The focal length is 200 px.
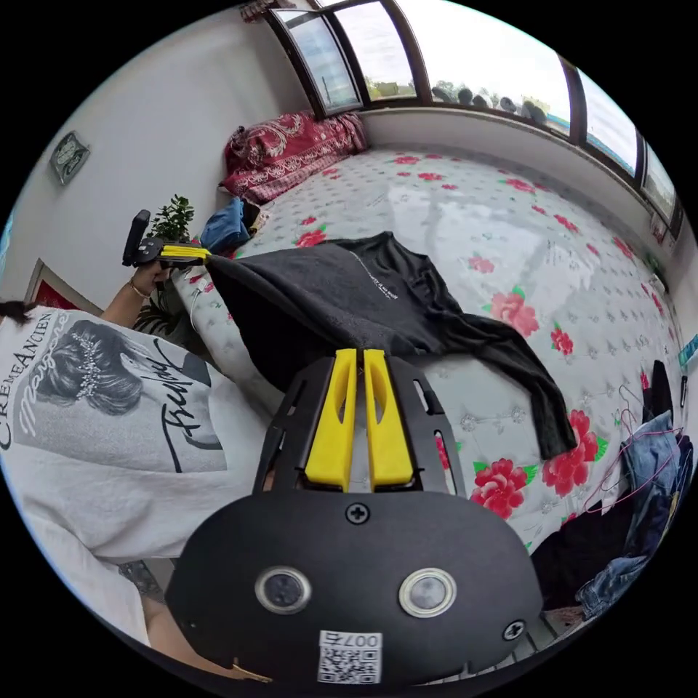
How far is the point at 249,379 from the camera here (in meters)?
0.48

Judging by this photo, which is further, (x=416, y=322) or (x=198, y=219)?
(x=198, y=219)

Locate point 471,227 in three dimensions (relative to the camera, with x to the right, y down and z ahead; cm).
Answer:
(40.0, -42.8, 52.2)

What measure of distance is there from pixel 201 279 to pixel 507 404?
1.24 meters

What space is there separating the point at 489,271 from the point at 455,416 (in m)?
0.40

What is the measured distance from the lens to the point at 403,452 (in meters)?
0.07

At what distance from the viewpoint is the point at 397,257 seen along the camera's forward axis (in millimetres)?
514

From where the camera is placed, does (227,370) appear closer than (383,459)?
No

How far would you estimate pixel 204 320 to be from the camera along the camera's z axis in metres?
0.65

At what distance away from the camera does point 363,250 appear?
1.835ft

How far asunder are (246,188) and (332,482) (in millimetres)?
1509

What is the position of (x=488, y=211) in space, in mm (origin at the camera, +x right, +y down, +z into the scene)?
(524, -554, 544)

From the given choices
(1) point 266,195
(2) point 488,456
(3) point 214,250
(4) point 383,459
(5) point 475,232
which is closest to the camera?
(4) point 383,459

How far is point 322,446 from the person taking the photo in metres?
0.07

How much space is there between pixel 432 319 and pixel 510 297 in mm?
231

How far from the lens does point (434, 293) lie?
0.44m

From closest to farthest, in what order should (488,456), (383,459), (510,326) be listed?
(383,459) < (488,456) < (510,326)

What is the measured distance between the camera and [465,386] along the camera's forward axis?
1.166ft

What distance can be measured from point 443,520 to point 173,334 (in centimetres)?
179.3

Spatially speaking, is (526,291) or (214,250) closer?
(526,291)

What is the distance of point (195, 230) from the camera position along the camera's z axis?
1.11m

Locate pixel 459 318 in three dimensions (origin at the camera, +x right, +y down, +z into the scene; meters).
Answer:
(0.224, -0.081, 0.381)

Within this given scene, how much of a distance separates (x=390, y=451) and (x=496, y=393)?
1.254ft
